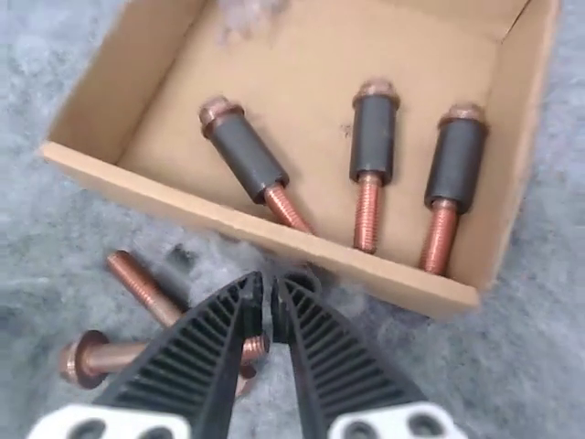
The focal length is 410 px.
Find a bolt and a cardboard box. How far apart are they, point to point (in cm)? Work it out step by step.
Bolt: at (226, 127), depth ≈ 17.4 cm
Cardboard box: at (124, 134), depth ≈ 19.0 cm
Offset across the image ≈ 4.9 cm
Depth offset = 19.0 - 17.4 = 1.6 cm
Straight-line distance = sqrt(offset across the image^2 + depth offset^2) = sqrt(4.9^2 + 1.6^2) = 5.2 cm
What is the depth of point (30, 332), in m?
0.166
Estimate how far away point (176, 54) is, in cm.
20.9
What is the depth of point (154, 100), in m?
0.202
